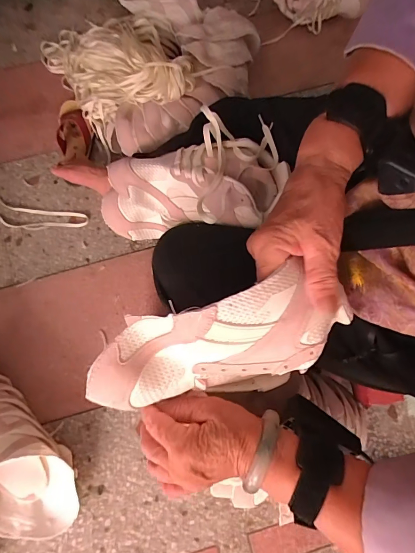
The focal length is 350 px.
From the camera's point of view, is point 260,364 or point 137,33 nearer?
point 260,364

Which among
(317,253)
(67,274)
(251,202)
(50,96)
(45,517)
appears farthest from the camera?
(50,96)

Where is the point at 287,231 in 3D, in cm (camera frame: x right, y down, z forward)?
(5.7, -3.2, 24.6)

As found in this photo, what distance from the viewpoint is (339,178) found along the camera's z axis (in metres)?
0.25

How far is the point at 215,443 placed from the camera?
291mm

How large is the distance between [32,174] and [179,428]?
0.82m

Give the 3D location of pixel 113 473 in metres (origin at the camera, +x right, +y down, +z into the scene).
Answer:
(-0.183, 0.382, 0.716)

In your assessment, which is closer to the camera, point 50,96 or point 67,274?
point 67,274

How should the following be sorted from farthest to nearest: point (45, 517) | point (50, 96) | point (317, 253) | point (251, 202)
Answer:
point (50, 96), point (45, 517), point (251, 202), point (317, 253)

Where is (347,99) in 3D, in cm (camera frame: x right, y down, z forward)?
(10.8, -13.7, 26.1)

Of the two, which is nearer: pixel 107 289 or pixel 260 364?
pixel 260 364

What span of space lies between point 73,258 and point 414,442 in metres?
0.82

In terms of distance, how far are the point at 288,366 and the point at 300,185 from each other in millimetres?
140

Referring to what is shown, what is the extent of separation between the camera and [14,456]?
2.025 feet

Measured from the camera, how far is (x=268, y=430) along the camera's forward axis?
0.30 meters

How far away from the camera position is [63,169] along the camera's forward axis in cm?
80.8

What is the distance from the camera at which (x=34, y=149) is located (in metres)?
0.91

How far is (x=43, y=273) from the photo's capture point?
0.82m

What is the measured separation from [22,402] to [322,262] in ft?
2.27

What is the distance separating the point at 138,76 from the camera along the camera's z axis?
0.73 m

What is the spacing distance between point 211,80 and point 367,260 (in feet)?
2.09

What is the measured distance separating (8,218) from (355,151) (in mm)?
853

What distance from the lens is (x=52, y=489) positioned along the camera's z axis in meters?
0.67
